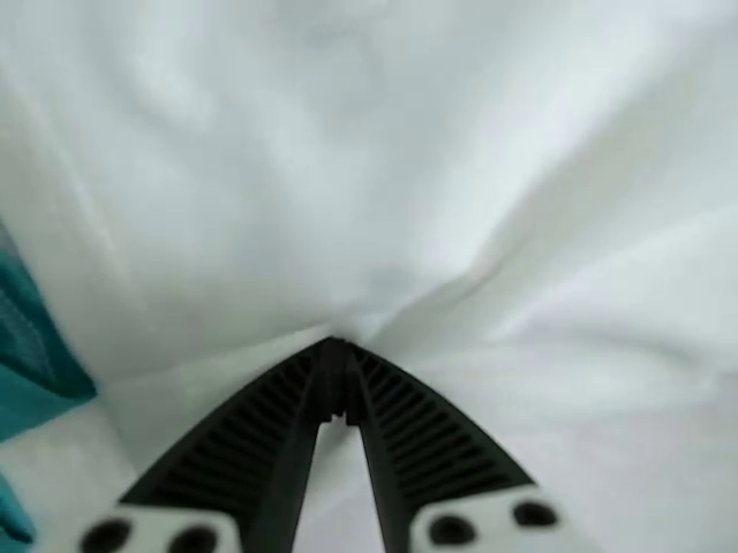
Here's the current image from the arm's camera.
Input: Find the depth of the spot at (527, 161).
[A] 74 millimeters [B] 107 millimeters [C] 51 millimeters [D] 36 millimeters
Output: [B] 107 millimeters
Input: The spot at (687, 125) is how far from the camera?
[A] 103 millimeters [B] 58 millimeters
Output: [A] 103 millimeters
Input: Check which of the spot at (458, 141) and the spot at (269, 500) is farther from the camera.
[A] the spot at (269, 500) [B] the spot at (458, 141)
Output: [B] the spot at (458, 141)
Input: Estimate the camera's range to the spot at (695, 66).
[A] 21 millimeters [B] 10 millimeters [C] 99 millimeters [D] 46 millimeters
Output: [C] 99 millimeters
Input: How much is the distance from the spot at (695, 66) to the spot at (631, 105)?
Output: 13 millimeters
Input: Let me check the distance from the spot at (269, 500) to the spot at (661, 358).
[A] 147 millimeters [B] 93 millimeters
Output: [B] 93 millimeters
